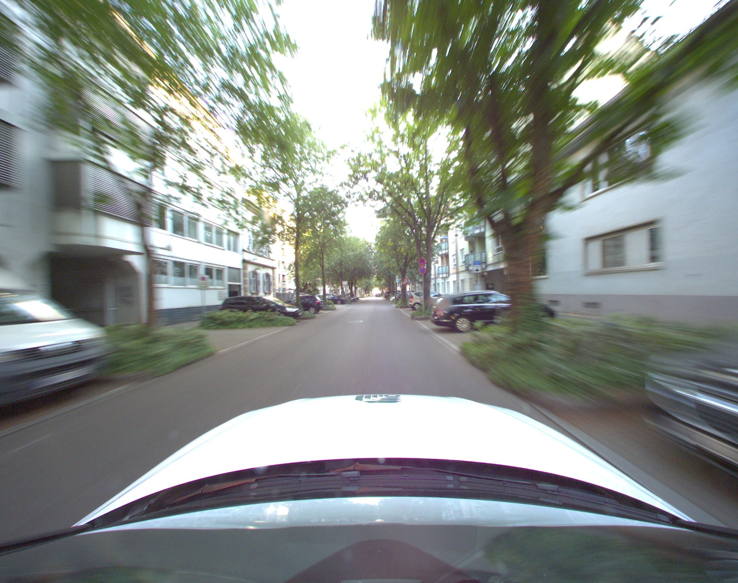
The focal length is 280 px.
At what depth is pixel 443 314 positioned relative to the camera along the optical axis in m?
10.2

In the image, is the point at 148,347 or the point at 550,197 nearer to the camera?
the point at 550,197

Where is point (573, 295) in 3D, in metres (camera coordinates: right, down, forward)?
(8.87, 0.25, 12.30)

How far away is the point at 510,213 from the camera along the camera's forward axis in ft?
16.8

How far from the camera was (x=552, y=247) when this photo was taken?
13.7m

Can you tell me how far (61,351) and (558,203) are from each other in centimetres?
851

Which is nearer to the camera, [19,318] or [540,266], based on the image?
[19,318]

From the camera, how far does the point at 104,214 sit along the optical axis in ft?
33.7

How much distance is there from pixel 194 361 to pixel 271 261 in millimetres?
24139

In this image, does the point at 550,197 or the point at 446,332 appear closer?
the point at 550,197

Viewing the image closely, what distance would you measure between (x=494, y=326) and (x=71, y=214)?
14.1 meters

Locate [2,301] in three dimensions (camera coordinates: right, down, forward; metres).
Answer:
(-6.66, 0.21, 4.95)

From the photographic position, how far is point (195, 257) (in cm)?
1714

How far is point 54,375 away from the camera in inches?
154

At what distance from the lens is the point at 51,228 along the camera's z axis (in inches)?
377

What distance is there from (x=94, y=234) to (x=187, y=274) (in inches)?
266

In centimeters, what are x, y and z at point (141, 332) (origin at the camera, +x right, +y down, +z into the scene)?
(-614, 111, 728)

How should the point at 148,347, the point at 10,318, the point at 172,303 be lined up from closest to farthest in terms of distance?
1. the point at 10,318
2. the point at 148,347
3. the point at 172,303

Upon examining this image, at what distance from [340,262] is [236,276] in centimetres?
2044

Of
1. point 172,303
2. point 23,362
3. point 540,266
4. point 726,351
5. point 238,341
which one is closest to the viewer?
point 726,351

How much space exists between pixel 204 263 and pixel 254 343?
12199mm

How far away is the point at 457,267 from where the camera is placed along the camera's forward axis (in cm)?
2973

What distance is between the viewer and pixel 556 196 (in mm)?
4485
